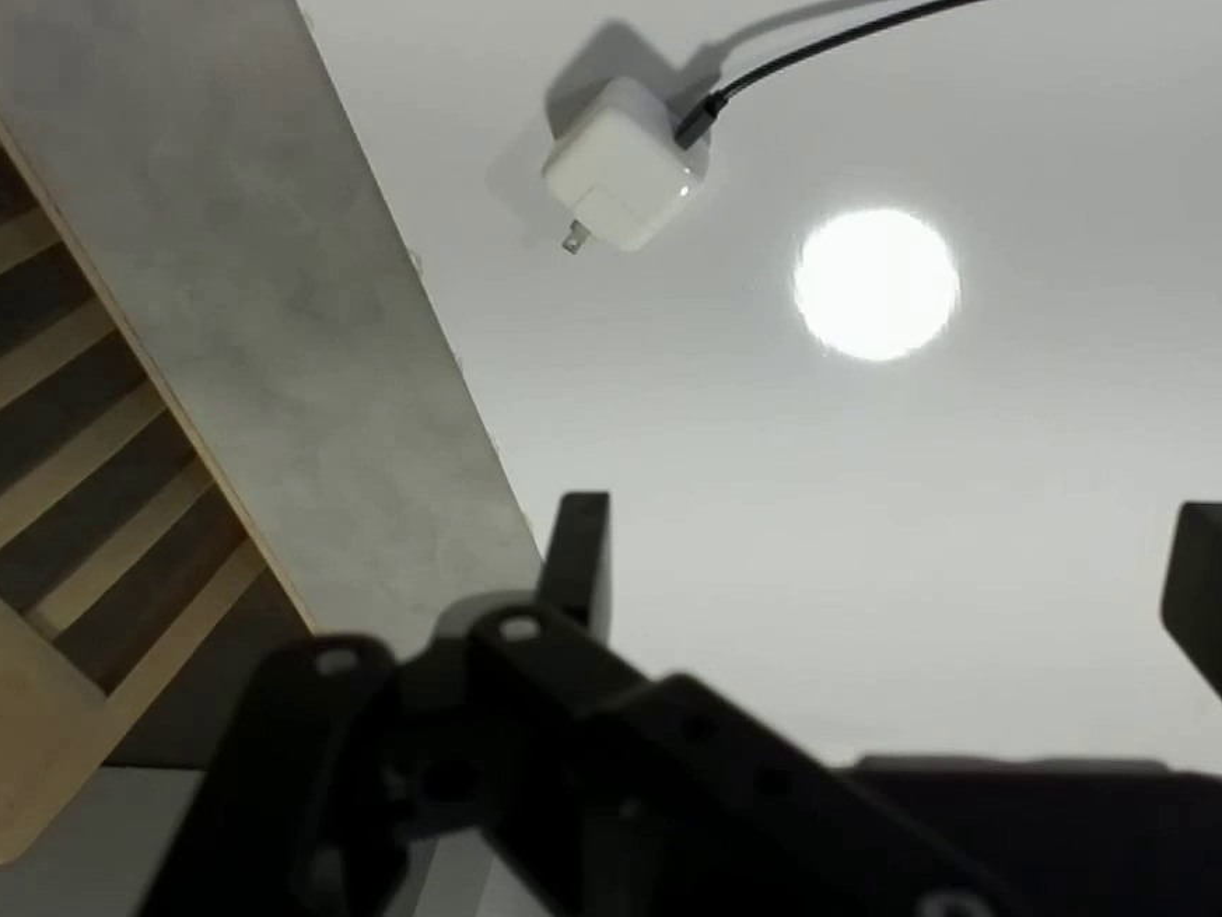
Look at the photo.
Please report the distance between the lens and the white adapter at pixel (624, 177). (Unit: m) 0.358
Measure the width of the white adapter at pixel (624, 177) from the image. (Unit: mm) 49
